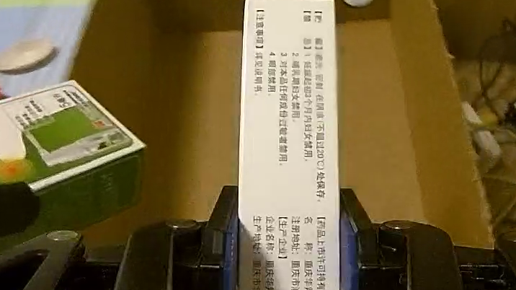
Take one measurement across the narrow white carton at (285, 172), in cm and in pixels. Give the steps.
Real size ≈ 2.3 cm
Opposite edges: (239, 172), (337, 172)
Apparent size = 337 - 239 = 98 px
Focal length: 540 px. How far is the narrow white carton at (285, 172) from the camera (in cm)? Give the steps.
Distance from the camera = focal length × real size / apparent size = 540 × 2.3 / 98 = 12.7 cm
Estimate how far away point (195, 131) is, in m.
0.424
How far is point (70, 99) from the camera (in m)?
0.205
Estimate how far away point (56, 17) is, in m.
0.533
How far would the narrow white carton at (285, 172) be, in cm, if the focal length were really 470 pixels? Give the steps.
Distance from the camera = focal length × real size / apparent size = 470 × 2.3 / 98 = 11.0 cm
